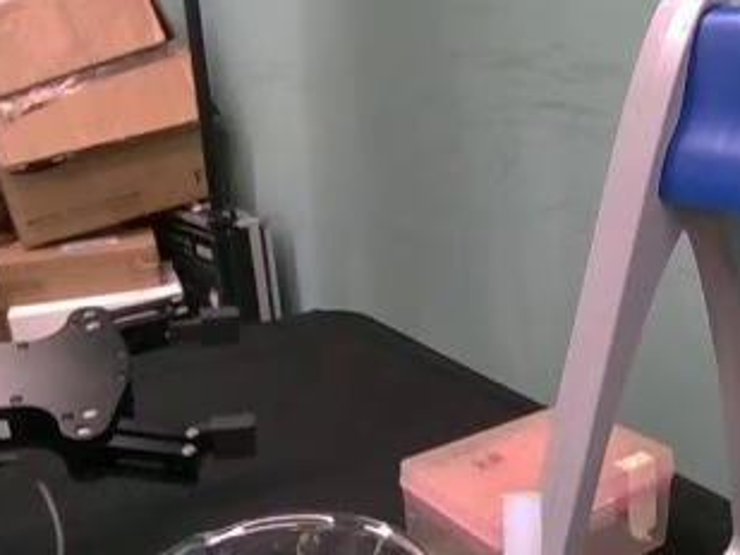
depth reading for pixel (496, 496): 0.43m.
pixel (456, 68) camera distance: 1.15m.
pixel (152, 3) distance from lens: 1.82m.
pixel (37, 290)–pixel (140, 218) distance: 0.26m.
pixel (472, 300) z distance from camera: 1.21m.
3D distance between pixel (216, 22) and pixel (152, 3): 0.12m.
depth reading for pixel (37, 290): 1.74m.
